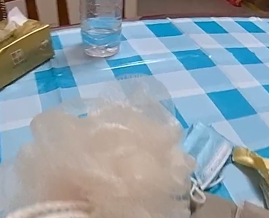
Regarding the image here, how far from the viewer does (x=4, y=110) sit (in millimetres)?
359

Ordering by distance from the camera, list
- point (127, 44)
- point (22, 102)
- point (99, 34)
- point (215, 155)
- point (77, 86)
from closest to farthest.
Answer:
point (215, 155), point (22, 102), point (77, 86), point (99, 34), point (127, 44)

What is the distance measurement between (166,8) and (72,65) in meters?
2.48

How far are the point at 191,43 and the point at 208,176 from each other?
31.2cm

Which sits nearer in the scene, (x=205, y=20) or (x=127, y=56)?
(x=127, y=56)

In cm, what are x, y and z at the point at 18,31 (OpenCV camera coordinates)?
(-16.5, -11.9, 40.7)

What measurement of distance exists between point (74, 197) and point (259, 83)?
15.43 inches

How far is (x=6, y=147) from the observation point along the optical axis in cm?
31.3

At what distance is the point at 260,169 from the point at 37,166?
0.24 metres

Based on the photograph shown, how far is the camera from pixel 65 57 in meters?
0.46

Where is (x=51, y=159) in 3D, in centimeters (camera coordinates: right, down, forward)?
(-4.5, 2.7, 15.7)

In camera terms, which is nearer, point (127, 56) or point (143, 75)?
point (143, 75)

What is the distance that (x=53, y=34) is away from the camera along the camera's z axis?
20.67 inches

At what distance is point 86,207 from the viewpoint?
6.21 inches

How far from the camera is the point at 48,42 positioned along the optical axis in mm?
435

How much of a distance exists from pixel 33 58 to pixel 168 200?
0.33 metres

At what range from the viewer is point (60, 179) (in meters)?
0.15

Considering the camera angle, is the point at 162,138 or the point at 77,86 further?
the point at 77,86

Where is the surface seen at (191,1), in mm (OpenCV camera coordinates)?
(622, -1137, 2967)

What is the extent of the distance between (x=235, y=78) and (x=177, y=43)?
12.5 cm

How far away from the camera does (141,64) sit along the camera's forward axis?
0.46 m

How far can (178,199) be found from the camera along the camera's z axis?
0.601ft

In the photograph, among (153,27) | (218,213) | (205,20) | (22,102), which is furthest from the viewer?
(205,20)
